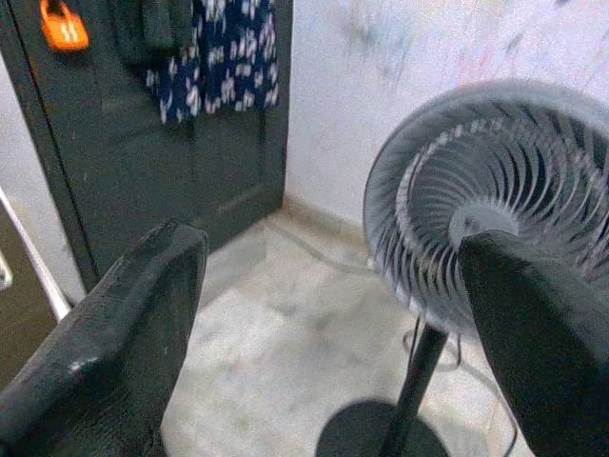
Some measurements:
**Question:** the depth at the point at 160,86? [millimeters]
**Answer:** Roughly 892 millimeters.

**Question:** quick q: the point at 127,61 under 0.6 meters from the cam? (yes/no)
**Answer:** no

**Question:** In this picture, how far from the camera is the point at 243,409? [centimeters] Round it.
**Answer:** Close to 88 centimeters.

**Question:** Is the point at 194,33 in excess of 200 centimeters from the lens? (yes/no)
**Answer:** no

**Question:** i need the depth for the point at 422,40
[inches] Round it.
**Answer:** It's roughly 41 inches from the lens.

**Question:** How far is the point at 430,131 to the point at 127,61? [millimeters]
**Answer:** About 726 millimeters apart.

